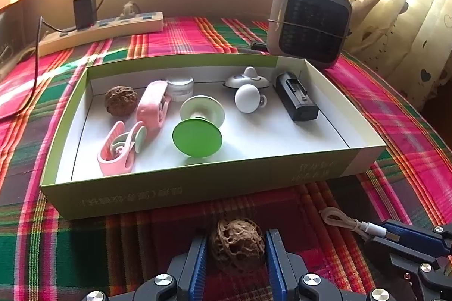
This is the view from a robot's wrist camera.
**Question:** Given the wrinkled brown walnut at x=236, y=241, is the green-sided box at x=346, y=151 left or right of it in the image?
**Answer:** right

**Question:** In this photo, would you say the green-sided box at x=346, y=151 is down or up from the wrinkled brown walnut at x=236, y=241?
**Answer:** up

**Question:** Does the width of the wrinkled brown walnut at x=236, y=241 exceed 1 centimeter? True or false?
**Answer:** true

